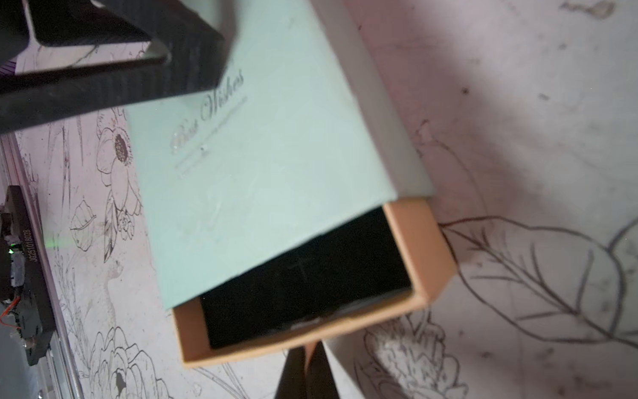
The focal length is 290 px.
What's the depth of the point at x=491, y=36 in this frame?
[a] 0.04 meters
[b] 0.08 meters
[c] 0.02 meters
[d] 0.15 meters
Answer: b
what depth is the point at x=619, y=342 at
[a] 0.15 meters
[b] 0.32 meters
[c] 0.03 meters
[d] 0.07 meters
Answer: d
Is the distance from the camera to the point at x=116, y=98 smaller than the distance from the camera to the point at x=111, y=356?
[a] No
[b] Yes
Answer: b
Which sits in front relative to the camera, the point at x=307, y=345 or the point at x=308, y=51?
[a] the point at x=307, y=345
[b] the point at x=308, y=51
Answer: b
What depth does the camera see the point at x=575, y=108 at?
[a] 0.07 meters
[b] 0.02 meters
[c] 0.04 meters
Answer: a
